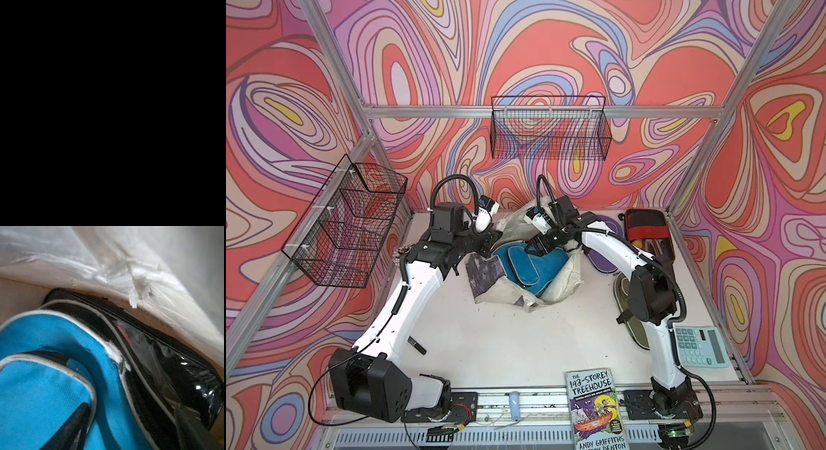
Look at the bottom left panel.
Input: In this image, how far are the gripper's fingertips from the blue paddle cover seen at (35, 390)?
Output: 76 mm
